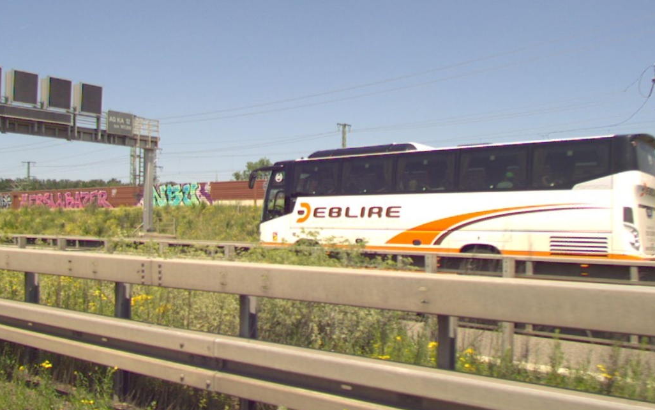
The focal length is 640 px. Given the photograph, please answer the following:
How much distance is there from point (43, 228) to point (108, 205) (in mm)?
6678

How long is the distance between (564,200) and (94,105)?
26.6 meters

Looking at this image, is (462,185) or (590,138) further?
(462,185)

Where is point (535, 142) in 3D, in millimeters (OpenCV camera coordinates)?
(4582, -1365, 14748)

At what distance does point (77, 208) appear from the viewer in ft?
210

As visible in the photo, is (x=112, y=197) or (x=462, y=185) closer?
(x=462, y=185)

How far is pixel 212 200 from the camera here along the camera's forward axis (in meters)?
51.5

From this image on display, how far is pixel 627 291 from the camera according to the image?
2.63 meters

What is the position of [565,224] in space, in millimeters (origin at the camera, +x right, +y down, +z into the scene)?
(4973, 401, 14059)

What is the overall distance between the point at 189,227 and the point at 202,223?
133cm

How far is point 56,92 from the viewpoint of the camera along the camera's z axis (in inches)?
1249

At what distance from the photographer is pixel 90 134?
34.1 m

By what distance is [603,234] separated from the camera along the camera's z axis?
44.7 feet

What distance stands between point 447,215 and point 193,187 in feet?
131

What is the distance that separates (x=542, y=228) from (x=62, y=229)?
172 feet

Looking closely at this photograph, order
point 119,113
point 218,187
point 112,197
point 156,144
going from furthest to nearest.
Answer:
1. point 112,197
2. point 218,187
3. point 156,144
4. point 119,113

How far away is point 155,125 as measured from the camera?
37629 mm

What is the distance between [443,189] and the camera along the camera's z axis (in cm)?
1577

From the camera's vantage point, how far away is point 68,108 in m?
32.1

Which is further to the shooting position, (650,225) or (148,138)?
(148,138)

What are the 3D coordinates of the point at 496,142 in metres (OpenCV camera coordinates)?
(3.98, -1.45, 15.67)

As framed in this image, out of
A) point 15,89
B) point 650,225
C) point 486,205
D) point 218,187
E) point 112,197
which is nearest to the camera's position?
point 650,225

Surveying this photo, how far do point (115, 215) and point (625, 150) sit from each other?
52980 millimetres
